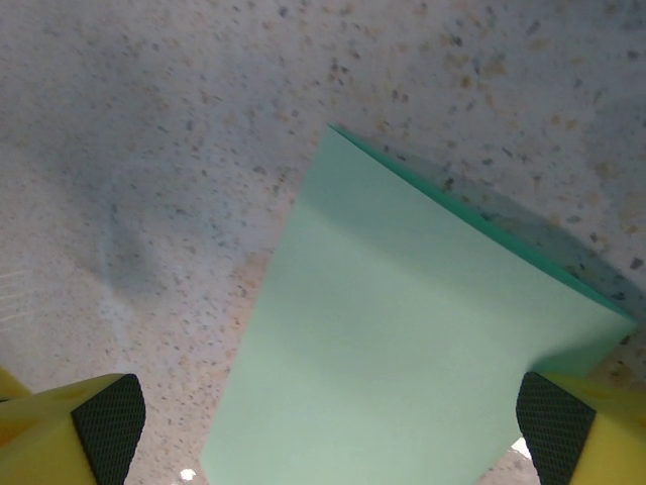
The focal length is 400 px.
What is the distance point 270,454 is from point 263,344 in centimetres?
5.3

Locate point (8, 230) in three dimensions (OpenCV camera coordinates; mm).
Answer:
(-279, -14, 346)

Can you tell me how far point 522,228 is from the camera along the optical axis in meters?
0.095

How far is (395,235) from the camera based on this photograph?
4.56 inches

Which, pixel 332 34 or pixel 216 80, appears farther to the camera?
pixel 216 80

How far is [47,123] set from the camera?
9.92 inches

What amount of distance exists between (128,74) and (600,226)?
0.198 meters

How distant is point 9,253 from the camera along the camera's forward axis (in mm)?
358

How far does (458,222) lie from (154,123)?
5.69 inches

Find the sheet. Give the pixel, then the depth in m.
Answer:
(404, 344), 0.121 m

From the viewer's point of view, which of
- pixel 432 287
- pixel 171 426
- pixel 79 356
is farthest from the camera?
pixel 79 356

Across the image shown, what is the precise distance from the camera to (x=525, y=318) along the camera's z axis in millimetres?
98

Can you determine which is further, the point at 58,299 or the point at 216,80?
the point at 58,299

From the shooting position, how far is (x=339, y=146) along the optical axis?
0.400 feet

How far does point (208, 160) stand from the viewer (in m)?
0.161

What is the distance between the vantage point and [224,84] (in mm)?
147

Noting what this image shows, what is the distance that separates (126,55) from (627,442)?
0.221 metres

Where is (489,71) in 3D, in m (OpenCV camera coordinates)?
(0.039, -0.041, 0.093)
